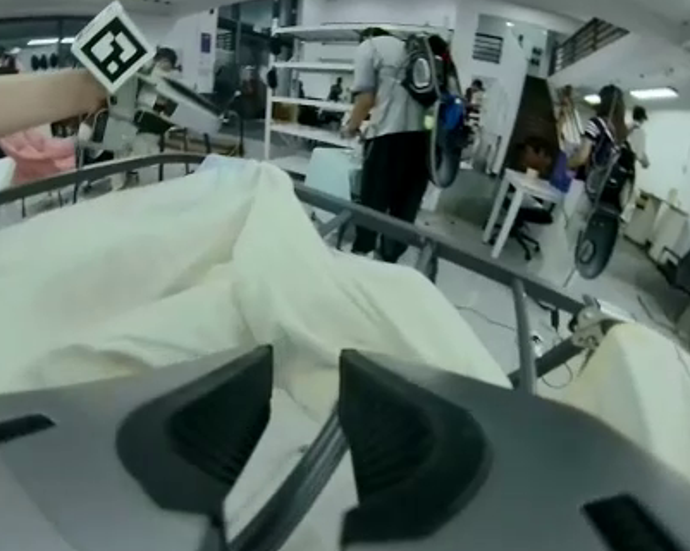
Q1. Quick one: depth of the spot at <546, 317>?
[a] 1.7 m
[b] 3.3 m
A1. a

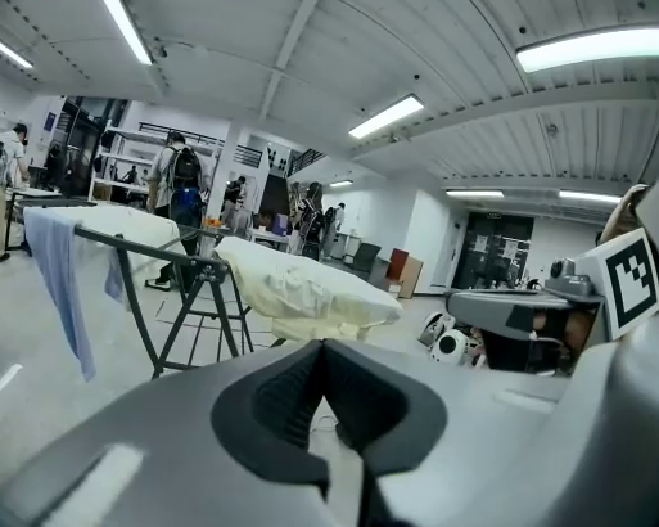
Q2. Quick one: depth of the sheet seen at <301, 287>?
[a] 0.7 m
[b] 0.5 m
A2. b

